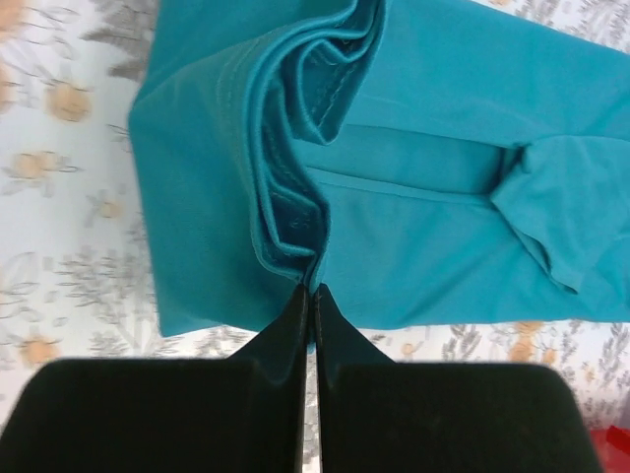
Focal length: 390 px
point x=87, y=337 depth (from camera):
22.4 cm
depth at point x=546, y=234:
30.5 cm
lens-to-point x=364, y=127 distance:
24.9 cm
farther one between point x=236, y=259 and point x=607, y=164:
Point x=607, y=164
